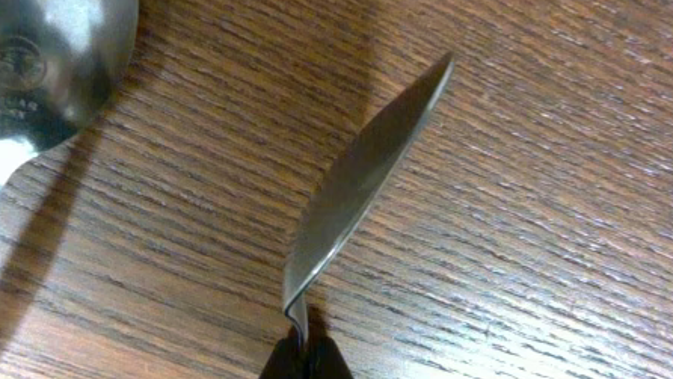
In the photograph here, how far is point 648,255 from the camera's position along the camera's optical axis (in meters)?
0.094

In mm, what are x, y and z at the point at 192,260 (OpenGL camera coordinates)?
(-27, -13, -89)

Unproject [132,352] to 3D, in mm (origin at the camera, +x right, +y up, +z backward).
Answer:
(-40, -32, -95)

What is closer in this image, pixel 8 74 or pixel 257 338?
pixel 8 74

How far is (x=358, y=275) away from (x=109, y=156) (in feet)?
0.161

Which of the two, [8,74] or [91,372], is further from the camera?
[91,372]

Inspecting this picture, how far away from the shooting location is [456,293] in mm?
94

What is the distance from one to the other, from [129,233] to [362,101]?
4.8 centimetres

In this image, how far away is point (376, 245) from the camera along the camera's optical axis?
90mm

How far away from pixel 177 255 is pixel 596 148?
0.077 metres

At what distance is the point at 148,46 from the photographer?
3.03 inches

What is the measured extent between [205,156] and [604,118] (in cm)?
6.8

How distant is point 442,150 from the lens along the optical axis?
8.5 cm

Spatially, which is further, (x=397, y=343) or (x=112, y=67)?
(x=397, y=343)

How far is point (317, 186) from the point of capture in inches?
3.38

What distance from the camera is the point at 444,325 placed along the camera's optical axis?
9.6 centimetres

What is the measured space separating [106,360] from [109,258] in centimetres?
2.3

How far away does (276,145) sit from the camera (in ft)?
0.273

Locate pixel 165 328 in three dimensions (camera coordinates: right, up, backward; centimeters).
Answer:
(-3.3, -2.7, -9.3)

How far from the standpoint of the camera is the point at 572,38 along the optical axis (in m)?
0.080

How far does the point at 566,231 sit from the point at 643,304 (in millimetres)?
23
